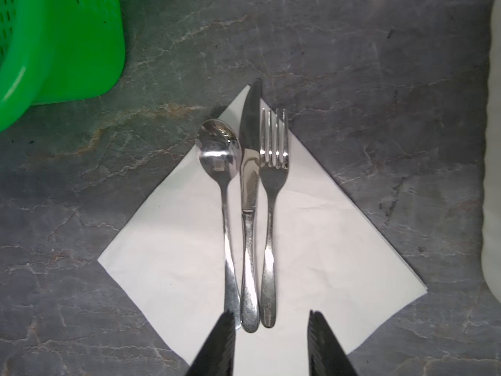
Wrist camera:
As seen in this image, should the gripper go down or up to get clear of the green basket at <77, 47>? down
I need the green basket at <77, 47> at the paper napkin at <334, 270>. Do I move it left or right in the picture? right
If the robot picked up the spoon at <224, 216>, which horizontal direction would it need to carry it to reach the paper napkin at <334, 270>? right
Tell me whether the green basket at <77, 47> needs to go down or up in the image to reach the paper napkin at <334, 270>. down
If the green basket at <77, 47> is your reference, is the spoon at <224, 216> up or down in this image? down
